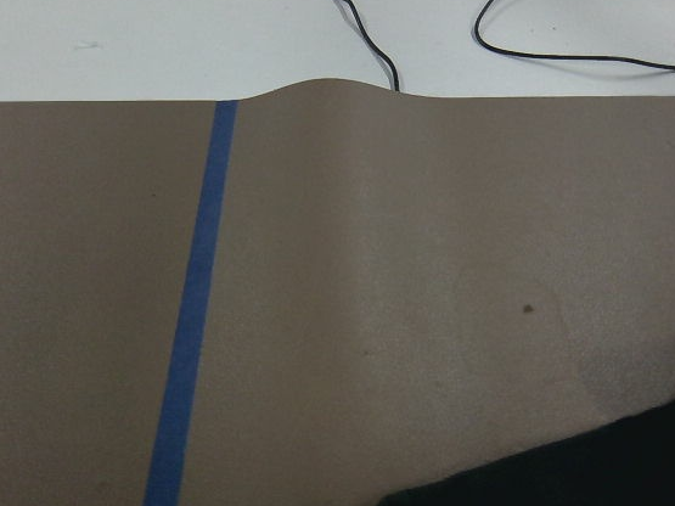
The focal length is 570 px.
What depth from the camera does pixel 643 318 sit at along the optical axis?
0.201m

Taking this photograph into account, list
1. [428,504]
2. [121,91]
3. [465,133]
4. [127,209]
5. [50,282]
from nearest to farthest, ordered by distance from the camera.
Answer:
[428,504] < [50,282] < [127,209] < [465,133] < [121,91]

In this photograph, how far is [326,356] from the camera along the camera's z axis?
0.636ft

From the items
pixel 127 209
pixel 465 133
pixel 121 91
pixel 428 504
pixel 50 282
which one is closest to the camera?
pixel 428 504

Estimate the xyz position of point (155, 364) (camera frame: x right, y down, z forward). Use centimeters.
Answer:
(-6.2, 3.8, 19.4)

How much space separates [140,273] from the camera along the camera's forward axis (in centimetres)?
21.5

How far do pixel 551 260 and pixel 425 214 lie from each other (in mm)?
52

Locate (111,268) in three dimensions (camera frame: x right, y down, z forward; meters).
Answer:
(-0.086, 0.006, 0.217)

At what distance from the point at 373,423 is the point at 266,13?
0.423 meters

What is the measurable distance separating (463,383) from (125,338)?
0.117 m

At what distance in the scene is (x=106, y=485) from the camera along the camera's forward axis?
171mm

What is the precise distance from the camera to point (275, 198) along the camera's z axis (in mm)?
236

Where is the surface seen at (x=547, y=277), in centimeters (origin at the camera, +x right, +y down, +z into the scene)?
(7.9, 0.9, 21.2)

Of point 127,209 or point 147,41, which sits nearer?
point 127,209

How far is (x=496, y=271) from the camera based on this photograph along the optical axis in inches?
8.40

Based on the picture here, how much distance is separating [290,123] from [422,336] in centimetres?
12.1

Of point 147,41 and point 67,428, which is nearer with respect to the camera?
point 67,428

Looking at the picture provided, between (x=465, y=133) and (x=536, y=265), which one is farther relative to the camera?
(x=465, y=133)

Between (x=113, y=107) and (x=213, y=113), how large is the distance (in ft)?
0.157

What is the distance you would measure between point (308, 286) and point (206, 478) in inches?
2.90

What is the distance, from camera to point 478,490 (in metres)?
0.167

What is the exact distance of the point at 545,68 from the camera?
45.4cm

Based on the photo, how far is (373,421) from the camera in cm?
18.1
